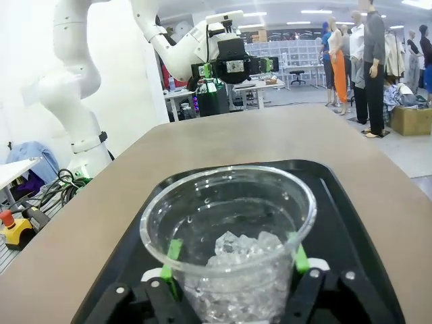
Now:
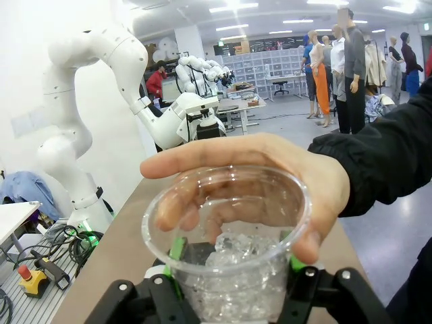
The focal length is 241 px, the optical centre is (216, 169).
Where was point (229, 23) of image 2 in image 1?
[248, 10]
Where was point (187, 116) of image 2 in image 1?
[209, 31]
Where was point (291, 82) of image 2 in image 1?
[308, 72]
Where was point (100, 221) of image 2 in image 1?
[100, 166]
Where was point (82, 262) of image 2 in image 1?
hidden
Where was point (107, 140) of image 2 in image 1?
[119, 108]
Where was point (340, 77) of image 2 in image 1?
[359, 64]
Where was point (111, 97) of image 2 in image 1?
[124, 63]
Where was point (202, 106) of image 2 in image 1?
[226, 18]
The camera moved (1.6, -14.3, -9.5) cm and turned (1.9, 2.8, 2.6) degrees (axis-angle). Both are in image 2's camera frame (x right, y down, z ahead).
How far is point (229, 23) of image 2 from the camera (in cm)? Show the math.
Match in image 1: (248, 10)
Lens distortion: too large to triangulate
Depth by eye ≈ 497.3 cm
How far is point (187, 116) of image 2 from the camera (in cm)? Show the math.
Match in image 1: (209, 31)
Lens distortion: too large to triangulate
Depth by eye ≈ 54.0 cm
